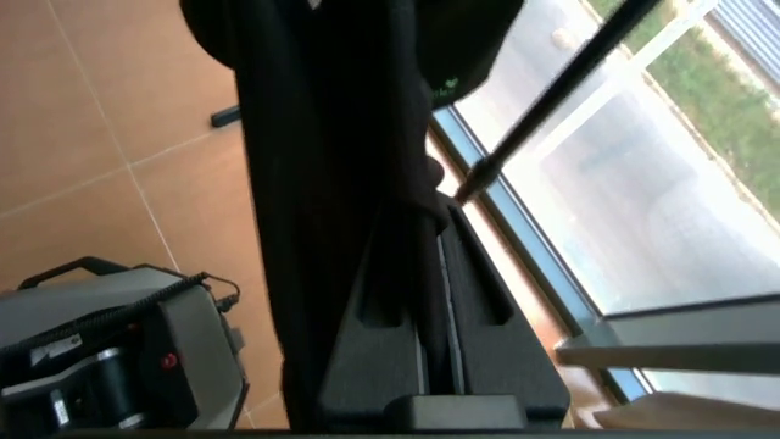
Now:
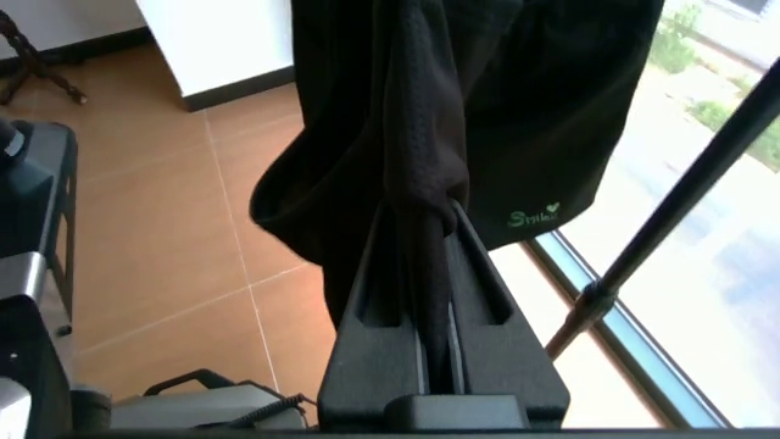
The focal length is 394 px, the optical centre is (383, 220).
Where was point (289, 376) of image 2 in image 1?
[189, 256]
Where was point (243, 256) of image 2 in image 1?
[113, 131]
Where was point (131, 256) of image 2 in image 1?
out of view
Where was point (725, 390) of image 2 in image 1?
[568, 241]
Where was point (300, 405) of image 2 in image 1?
[205, 282]
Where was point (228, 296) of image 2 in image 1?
[103, 178]
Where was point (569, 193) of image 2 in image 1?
[467, 69]
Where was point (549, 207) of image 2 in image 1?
[447, 83]
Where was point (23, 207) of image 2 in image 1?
out of view
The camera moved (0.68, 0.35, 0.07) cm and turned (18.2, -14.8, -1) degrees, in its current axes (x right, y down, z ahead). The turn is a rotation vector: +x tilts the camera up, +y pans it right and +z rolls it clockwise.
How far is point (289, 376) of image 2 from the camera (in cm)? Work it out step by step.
Same point in image 1: (189, 256)
Lens distortion: small
Without the rotation = (189, 256) rotated by (-18.2, 14.8, 1) degrees = (293, 379)
Disparity in x = 293 - 289 = 4 px, too small to triangulate
Estimated depth ≈ 114.1 cm
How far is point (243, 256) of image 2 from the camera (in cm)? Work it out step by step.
Same point in image 1: (113, 131)
Lens distortion: small
Without the rotation = (113, 131) rotated by (-18.2, 14.8, 1) degrees = (247, 258)
Disparity in x = 247 - 243 = 4 px, too small to triangulate
Estimated depth ≈ 139.2 cm
